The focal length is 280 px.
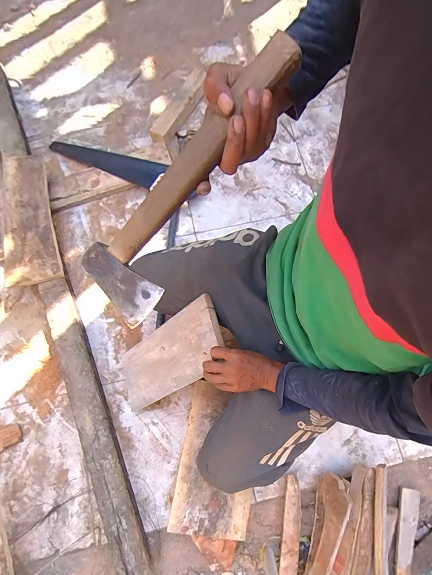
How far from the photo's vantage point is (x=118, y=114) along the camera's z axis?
116.5 cm

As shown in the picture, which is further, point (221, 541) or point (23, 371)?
point (23, 371)

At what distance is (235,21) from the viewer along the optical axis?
4.255 feet

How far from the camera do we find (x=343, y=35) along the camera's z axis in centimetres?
38.4

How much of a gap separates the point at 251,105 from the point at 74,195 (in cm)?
84.9

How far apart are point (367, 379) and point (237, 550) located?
592mm

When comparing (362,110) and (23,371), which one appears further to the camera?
(23,371)

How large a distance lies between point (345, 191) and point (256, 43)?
51.16 inches

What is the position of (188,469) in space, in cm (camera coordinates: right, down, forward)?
(-6.5, 45.1, 62.1)

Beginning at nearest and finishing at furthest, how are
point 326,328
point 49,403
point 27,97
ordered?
point 326,328 < point 49,403 < point 27,97

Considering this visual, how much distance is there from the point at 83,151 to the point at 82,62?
0.38 metres

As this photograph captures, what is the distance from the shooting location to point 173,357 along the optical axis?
2.020ft

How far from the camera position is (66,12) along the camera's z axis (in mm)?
1418

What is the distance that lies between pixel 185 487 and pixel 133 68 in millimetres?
1408

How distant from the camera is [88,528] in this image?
0.62 metres

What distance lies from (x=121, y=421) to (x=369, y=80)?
796 mm

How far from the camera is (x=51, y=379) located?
789 millimetres

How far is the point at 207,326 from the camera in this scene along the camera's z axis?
55.5cm

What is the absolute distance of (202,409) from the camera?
67.7 cm

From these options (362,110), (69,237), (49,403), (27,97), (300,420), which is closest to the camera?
(362,110)

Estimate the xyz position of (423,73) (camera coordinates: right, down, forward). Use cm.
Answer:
(11.9, -11.6, 17.6)

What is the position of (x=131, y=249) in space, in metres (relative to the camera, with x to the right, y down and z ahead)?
(-0.098, -0.036, 0.375)

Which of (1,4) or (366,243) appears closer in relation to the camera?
(366,243)
